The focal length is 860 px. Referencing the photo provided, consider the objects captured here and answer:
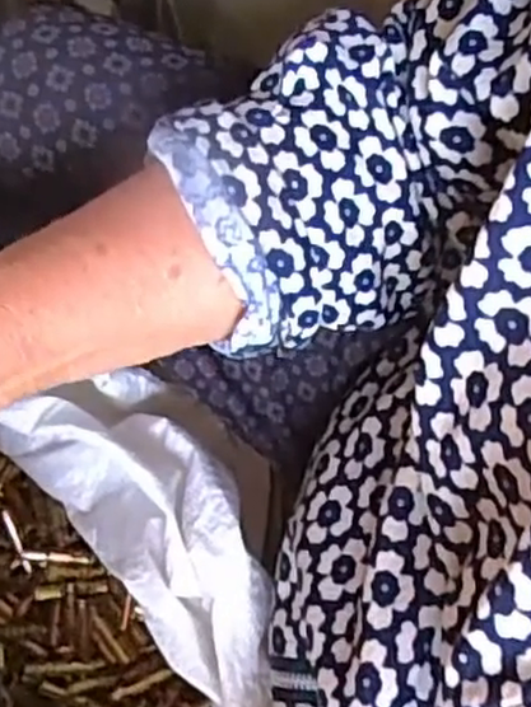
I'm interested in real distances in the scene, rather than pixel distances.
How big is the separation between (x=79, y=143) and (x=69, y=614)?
290 mm

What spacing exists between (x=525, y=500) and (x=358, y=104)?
150 millimetres

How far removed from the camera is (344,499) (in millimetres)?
359

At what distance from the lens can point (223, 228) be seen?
0.981ft

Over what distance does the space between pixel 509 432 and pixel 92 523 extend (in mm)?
236

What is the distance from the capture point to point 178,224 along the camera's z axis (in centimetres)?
29.7

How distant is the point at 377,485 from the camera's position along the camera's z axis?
35.4 cm

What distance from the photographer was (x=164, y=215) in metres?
0.296

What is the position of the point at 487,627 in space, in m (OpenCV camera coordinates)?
(0.058, 0.072, 0.241)

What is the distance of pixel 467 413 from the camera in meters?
0.276

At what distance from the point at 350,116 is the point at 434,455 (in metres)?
0.127

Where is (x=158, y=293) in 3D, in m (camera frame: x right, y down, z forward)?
(-0.038, -0.022, 0.298)

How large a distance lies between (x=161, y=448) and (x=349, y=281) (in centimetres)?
15.5

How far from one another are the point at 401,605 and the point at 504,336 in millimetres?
103

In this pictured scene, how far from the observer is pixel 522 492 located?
25.8cm

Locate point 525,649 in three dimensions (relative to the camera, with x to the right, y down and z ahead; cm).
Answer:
(6.6, 7.6, 23.8)

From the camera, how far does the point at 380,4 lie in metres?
0.654

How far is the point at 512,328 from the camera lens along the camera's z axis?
26.7 cm
